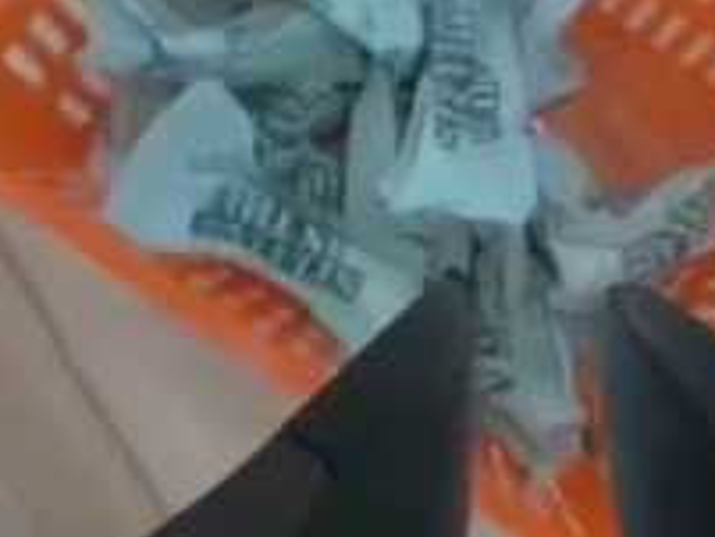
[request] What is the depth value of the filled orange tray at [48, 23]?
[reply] Approximately 20.7 centimetres.
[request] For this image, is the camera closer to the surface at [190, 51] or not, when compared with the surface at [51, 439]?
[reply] Yes
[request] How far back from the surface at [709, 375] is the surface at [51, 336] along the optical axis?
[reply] Approximately 16.0 centimetres.
